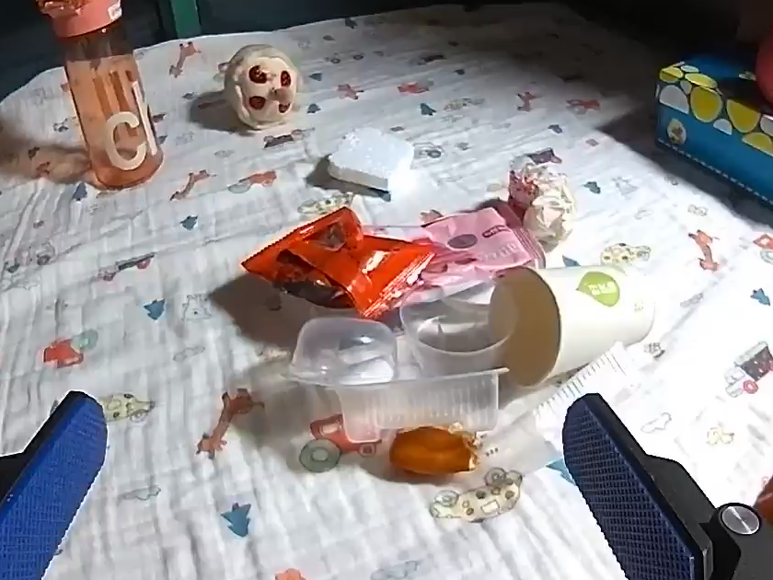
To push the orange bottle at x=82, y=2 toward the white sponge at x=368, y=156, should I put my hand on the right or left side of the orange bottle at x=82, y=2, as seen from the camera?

left

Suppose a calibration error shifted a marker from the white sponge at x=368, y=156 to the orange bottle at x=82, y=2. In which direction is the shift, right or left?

left

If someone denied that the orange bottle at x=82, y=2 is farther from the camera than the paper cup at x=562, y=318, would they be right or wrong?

wrong

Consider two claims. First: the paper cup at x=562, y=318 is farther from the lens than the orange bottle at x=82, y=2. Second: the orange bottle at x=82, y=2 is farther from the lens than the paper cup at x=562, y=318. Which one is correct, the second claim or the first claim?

the second claim

